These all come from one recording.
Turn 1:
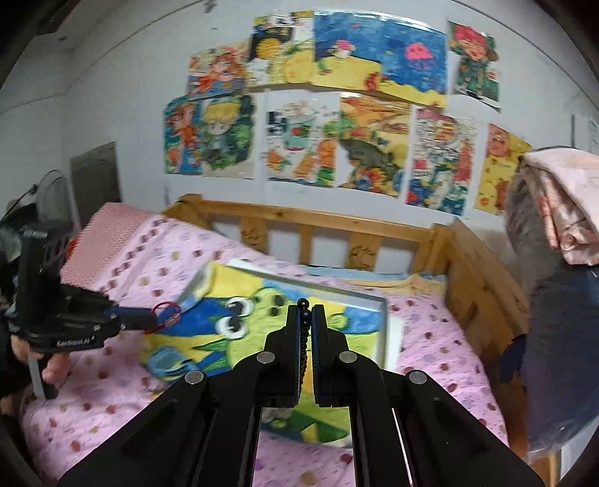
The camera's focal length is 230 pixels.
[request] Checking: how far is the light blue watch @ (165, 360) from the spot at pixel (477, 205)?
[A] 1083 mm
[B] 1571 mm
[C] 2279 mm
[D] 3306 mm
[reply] A
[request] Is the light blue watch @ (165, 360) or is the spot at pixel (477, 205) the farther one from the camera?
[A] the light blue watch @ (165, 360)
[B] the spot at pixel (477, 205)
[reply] B
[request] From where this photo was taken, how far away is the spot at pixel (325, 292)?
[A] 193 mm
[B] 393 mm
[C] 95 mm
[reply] B
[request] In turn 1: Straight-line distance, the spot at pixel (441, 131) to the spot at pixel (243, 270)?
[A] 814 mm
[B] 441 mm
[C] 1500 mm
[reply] A
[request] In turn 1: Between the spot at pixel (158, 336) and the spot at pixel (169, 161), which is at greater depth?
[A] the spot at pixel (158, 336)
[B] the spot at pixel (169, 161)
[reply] B
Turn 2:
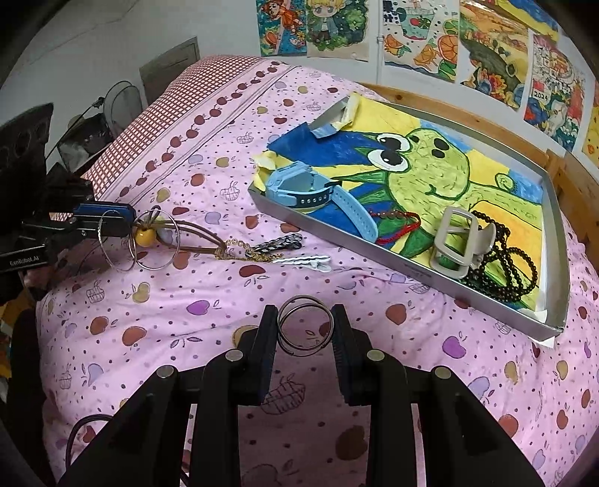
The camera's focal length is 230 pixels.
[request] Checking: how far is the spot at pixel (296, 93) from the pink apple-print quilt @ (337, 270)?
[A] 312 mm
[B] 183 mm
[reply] A
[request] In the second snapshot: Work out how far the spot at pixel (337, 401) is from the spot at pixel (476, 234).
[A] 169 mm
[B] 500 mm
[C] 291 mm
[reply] A
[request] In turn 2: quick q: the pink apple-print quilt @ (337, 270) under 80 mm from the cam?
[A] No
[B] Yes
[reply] A
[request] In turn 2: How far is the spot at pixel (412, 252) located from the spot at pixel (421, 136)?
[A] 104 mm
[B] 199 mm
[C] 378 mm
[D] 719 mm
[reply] B
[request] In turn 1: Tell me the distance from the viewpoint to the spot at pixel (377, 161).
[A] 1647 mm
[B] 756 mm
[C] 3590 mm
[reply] B
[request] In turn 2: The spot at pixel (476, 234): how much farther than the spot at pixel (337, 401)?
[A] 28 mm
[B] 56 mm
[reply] B
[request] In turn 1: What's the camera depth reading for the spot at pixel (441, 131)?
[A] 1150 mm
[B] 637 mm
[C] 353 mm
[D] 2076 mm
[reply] B
